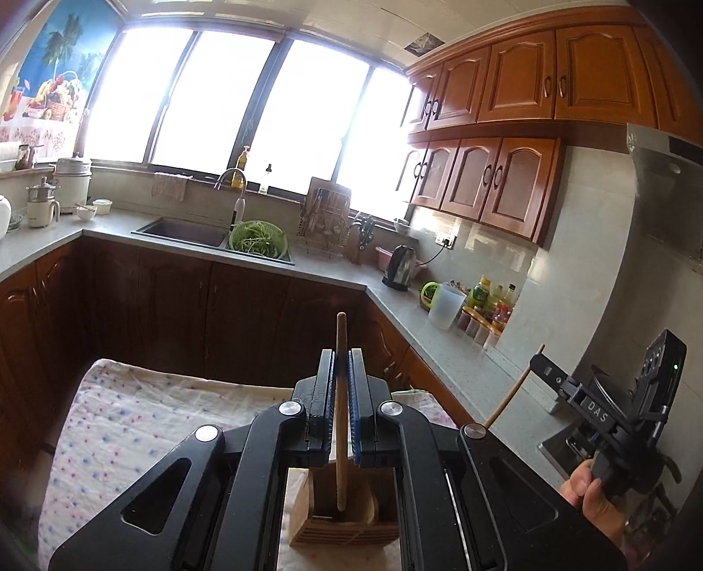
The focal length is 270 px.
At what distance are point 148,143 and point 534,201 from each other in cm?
217.0

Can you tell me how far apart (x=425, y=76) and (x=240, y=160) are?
4.319ft

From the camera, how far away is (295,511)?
0.858 feet

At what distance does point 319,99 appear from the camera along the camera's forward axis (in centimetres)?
154.2

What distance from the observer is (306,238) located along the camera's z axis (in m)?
1.560

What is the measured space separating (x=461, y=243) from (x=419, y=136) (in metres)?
0.701

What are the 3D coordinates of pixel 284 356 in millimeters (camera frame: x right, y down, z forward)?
(-273, 346, 1332)

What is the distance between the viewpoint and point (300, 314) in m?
1.262

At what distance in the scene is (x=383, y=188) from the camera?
189.5cm

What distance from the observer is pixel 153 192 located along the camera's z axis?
1.292m

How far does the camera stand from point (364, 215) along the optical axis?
1752 millimetres

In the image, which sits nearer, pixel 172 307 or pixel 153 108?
pixel 172 307

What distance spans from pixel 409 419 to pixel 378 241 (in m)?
1.763

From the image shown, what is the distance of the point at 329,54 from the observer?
1410 mm

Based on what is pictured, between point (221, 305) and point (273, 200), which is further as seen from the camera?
point (273, 200)

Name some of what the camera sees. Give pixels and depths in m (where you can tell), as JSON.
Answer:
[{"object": "dotted cloth", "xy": [132, 422], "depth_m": 0.314}, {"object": "wooden chopstick", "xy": [341, 413]}, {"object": "kettle", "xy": [402, 268], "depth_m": 1.382}, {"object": "slatted wooden utensil holder", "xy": [343, 523]}, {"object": "green colander", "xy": [259, 240], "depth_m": 1.342}, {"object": "sink", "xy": [185, 233], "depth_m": 1.257}]

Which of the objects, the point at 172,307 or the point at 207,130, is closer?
the point at 172,307

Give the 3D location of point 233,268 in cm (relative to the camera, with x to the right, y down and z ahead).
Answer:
(-44.7, -8.6, 109.4)
